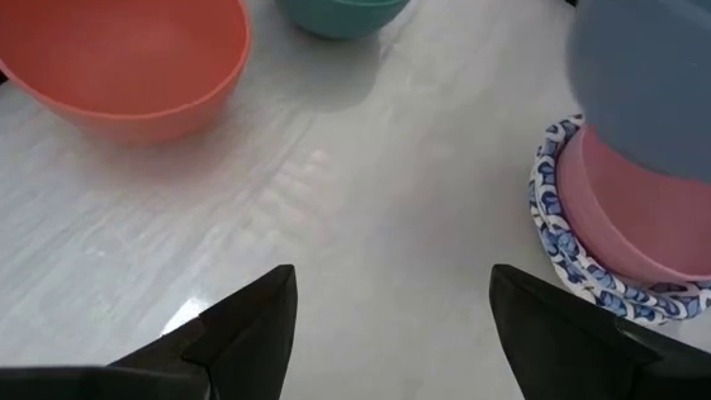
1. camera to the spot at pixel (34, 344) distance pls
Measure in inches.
about 9.5in
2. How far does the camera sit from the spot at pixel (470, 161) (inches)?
about 15.5in
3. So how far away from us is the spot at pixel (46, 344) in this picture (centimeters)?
about 24.2cm
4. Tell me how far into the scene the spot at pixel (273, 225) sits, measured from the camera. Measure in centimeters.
about 31.3cm
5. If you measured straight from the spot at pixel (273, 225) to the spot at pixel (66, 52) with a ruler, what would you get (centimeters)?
about 19.3cm
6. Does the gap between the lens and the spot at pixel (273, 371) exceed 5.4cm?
yep
